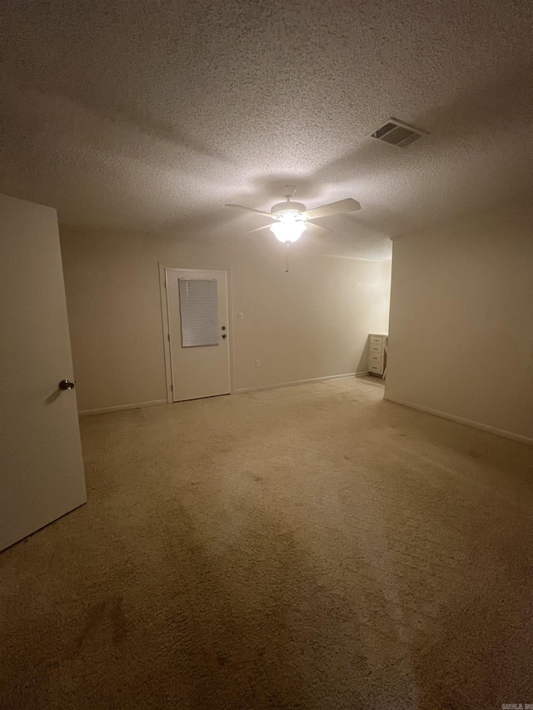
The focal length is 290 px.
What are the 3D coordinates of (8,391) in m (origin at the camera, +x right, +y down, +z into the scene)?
(-1.42, 0.20, 1.59)

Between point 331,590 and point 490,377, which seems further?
point 490,377

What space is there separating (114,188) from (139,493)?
246cm

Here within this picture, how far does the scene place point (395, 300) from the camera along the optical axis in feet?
13.6

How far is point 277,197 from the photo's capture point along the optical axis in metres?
2.66

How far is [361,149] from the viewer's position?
73.2 inches

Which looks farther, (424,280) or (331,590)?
(424,280)

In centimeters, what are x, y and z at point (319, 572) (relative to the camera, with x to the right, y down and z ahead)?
(28, 113, 150)

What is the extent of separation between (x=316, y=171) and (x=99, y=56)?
1.45 metres

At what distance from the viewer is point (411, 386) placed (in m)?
4.02

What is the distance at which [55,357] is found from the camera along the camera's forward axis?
5.88ft

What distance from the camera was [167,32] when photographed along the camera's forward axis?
1.08m

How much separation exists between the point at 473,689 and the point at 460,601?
0.37 meters

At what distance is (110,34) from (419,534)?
2.82 meters

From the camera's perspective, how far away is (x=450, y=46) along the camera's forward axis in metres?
1.14

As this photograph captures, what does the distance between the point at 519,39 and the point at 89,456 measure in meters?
3.73

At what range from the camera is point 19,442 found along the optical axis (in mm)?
1651

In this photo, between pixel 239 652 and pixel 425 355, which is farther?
pixel 425 355

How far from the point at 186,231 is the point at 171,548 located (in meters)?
3.41

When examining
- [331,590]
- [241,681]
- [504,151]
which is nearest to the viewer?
[241,681]

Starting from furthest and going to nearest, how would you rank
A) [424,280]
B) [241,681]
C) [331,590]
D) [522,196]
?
[424,280]
[522,196]
[331,590]
[241,681]

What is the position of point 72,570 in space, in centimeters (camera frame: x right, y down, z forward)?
(-102, 114, 152)

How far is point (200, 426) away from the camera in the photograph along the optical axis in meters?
3.37
